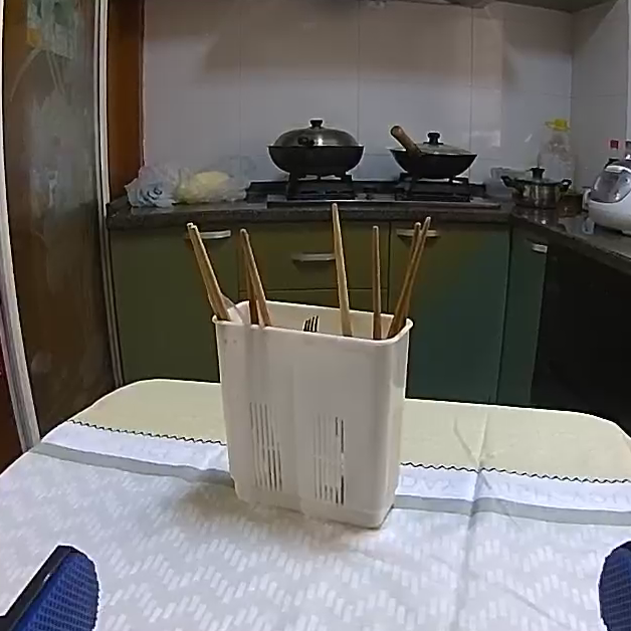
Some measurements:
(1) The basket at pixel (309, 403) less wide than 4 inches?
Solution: no
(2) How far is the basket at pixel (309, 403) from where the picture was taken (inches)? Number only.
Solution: 17.7
